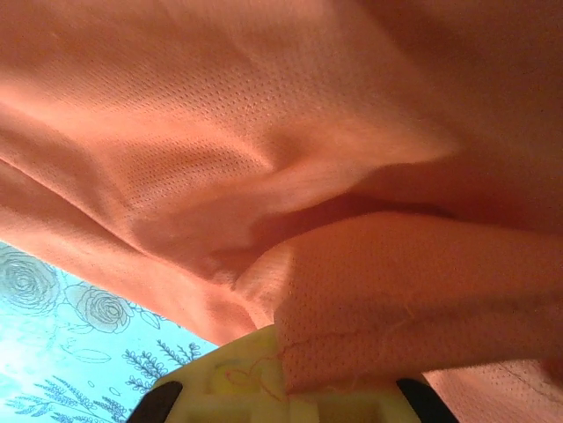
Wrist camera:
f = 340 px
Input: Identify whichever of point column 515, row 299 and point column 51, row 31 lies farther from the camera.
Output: point column 51, row 31
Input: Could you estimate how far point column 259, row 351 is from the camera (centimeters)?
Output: about 7.6 cm
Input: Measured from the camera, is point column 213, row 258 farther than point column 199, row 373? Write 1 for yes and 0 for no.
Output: 1
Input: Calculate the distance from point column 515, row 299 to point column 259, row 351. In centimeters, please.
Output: about 6.2 cm
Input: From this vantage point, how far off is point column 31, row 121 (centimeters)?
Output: about 12.6 cm
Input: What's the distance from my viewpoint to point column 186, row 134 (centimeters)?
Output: about 11.1 cm
